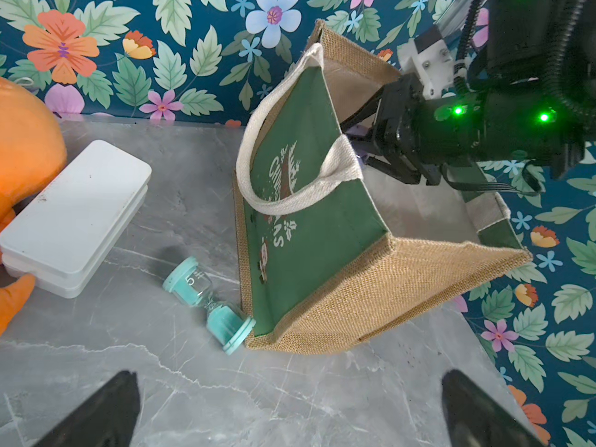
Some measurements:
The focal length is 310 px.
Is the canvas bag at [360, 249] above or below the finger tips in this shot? The canvas bag at [360, 249] appears above the finger tips in the shot.
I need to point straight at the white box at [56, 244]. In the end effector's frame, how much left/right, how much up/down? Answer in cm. The sideways and vertical offset from the gripper's axis to the white box at [56, 244] is 20.4 centimeters to the left and 5.6 centimeters down.
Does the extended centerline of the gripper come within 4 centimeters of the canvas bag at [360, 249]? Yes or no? No
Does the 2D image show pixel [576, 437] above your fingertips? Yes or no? No.
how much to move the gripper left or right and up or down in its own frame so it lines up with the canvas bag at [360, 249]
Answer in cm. It's 4.7 centimeters to the right and 3.7 centimeters down.
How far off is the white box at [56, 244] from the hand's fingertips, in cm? It's 26.6 centimeters.
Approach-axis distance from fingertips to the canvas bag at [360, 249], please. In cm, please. Close to 12.4 centimeters.
